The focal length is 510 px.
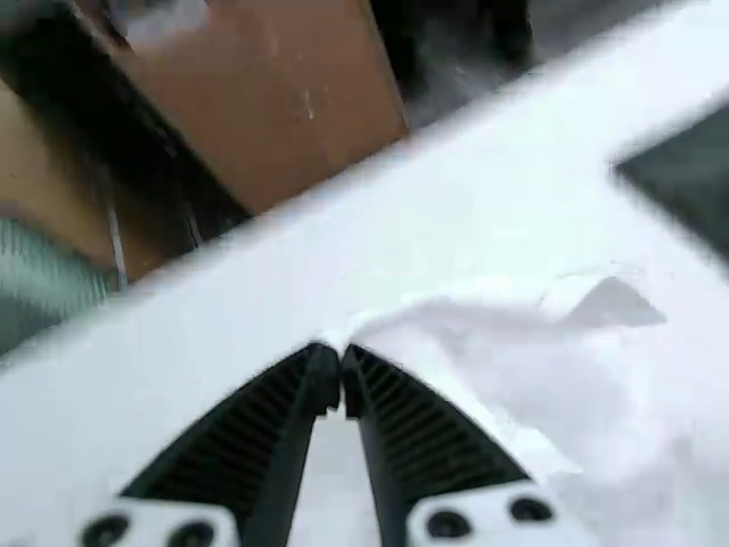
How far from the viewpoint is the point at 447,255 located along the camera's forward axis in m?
0.424

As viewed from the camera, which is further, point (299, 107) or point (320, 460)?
point (299, 107)

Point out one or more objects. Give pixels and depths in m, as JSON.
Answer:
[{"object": "brown wooden cabinet", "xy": [263, 101], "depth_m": 1.204}]

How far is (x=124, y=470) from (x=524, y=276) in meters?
0.351

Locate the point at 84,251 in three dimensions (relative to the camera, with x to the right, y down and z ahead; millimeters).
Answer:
(-663, -52, 1228)

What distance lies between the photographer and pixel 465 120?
0.499 meters

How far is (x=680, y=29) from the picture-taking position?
47.3cm

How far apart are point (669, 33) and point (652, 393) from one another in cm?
34.7

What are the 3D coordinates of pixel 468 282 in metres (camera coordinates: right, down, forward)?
(0.083, 0.007, 0.405)

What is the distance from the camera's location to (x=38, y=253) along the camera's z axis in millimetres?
1058

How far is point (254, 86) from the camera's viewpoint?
1161 millimetres

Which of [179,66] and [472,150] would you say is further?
[179,66]

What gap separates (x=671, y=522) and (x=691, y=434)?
52 millimetres

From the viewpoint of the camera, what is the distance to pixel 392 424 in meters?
0.099

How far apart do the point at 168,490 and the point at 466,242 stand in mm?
368

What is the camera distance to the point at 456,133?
1.618 ft

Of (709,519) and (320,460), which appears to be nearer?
(709,519)

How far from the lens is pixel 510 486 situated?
0.261ft
